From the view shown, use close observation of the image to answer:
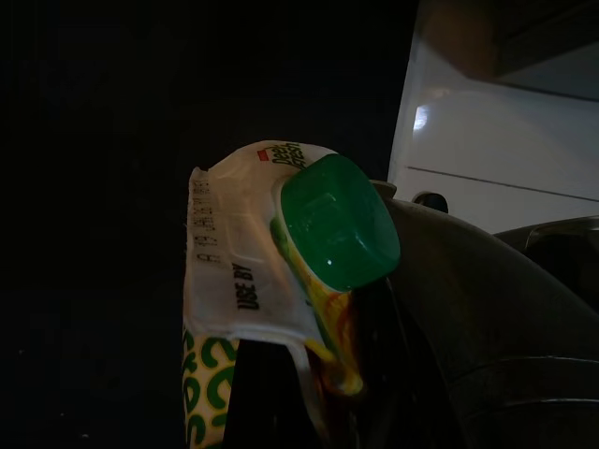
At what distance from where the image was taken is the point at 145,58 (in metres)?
0.42

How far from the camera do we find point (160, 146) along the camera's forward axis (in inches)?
17.26

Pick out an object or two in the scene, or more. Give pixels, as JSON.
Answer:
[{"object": "pouch", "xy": [282, 299]}]

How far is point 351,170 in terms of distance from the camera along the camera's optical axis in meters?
0.07

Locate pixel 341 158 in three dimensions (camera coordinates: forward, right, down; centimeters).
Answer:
(7.6, 0.8, -1.3)

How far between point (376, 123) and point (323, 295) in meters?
0.46

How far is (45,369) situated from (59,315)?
0.218 ft

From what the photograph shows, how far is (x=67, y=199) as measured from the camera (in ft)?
1.40

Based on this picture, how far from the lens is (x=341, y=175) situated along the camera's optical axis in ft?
0.23

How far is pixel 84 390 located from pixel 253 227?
0.49 meters

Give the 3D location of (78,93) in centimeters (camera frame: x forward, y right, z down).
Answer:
(41.4, -24.4, -14.0)

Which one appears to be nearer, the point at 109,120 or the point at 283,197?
the point at 283,197

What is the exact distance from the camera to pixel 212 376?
0.242ft

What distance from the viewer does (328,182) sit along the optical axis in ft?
0.23

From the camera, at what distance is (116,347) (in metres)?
0.45

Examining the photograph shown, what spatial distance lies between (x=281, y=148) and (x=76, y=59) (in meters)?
0.42

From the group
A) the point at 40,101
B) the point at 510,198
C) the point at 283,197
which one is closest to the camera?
the point at 283,197

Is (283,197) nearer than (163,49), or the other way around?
(283,197)
